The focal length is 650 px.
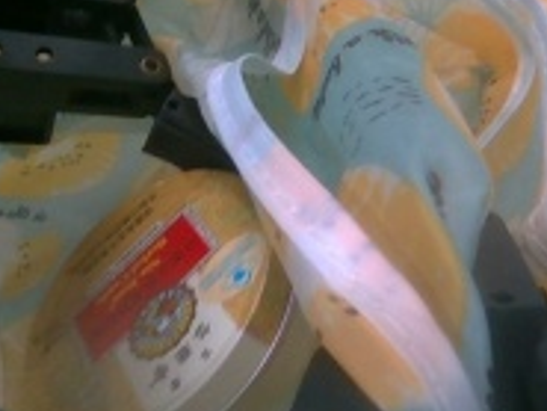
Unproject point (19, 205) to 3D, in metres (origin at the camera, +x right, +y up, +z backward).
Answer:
(-0.098, 0.000, -0.272)

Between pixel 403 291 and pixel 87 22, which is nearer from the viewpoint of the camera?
pixel 403 291

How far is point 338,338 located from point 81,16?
14.9 centimetres

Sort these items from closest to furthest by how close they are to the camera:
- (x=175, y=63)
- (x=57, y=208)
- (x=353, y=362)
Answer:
(x=353, y=362) → (x=175, y=63) → (x=57, y=208)

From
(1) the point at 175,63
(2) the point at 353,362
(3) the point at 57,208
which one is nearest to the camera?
(2) the point at 353,362

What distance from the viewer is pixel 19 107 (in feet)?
0.594

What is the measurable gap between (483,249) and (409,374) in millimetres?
29

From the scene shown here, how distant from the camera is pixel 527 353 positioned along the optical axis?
0.243ft

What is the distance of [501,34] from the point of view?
149 mm

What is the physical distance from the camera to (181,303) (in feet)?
0.586

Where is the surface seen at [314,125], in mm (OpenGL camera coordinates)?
(8, 15, -122)

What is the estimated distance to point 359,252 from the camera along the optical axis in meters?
0.077

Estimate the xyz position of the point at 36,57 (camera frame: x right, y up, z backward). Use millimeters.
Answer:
(-58, 37, -171)

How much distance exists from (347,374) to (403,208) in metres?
0.026

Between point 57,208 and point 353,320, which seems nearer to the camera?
point 353,320

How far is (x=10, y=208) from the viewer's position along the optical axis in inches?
10.72

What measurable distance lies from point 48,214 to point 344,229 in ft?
0.691

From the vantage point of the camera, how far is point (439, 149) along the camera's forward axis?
0.321 feet

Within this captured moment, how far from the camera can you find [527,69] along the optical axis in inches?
5.69

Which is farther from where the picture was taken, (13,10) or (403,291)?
(13,10)

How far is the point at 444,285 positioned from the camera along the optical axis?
0.264 ft

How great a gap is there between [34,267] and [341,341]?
20.9 cm
